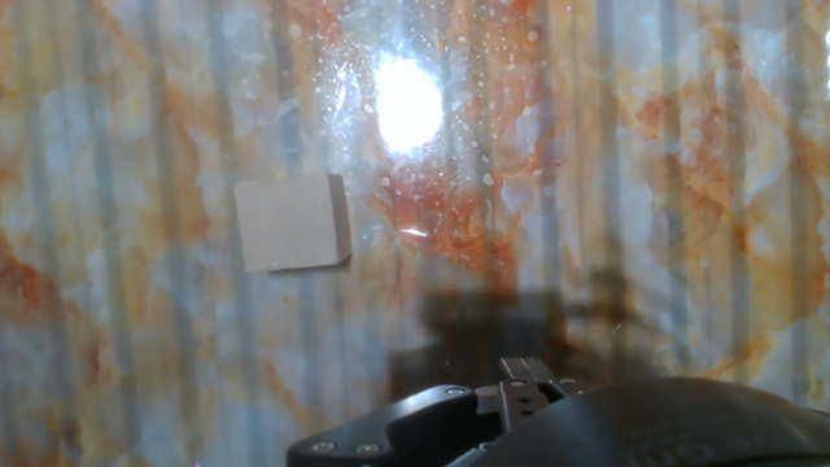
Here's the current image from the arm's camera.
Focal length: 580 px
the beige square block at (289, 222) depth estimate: 36.2 centimeters
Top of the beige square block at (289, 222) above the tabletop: 6.2 centimeters
